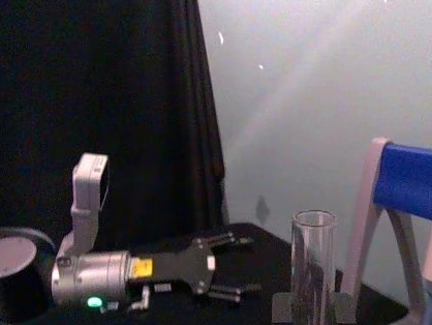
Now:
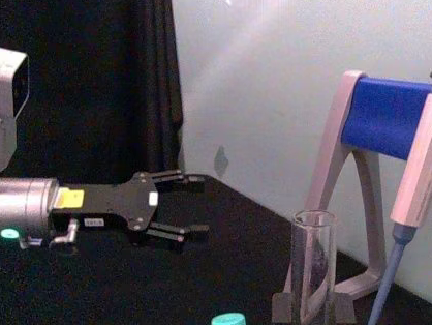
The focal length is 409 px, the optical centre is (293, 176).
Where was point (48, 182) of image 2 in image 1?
[123, 255]
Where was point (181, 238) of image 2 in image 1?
[238, 298]
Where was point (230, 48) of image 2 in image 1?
[265, 108]
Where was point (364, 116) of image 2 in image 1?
[392, 179]
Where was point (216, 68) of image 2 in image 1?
[253, 126]
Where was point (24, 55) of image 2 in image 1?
[105, 157]
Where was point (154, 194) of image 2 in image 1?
[211, 258]
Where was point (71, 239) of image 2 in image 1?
[146, 305]
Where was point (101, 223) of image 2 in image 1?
[169, 287]
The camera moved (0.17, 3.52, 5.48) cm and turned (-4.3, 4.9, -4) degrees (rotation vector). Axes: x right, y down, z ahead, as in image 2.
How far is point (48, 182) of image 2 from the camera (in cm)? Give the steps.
Match in image 1: (123, 255)
Lens distortion: small
With the camera's turn undone = (123, 255) rotated by (4.3, -4.9, 4) degrees = (78, 213)
Disparity in y = 213 - 182 = 31 px
Pixels from centre = 213 - 176 = 37 px
Depth = (focal length × move down - pixels from centre × move ahead) / disparity = (409 × 3.52 - 37 × 5.48) / 31 = (1439.68 - 202.76) / 31 = 1236.92 / 31 = 39.9 cm
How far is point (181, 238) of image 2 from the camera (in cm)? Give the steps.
Match in image 1: (238, 298)
Lens distortion: small
With the camera's turn undone = (238, 298) rotated by (4.3, -4.9, 4) degrees = (196, 262)
Disparity in y = 262 - 238 = 24 px
Pixels from centre = 262 - 176 = 86 px
Depth = (focal length × move down - pixels from centre × move ahead) / disparity = (409 × 3.52 - 86 × 5.48) / 24 = (1439.68 - 471.28) / 24 = 968.4 / 24 = 40.4 cm
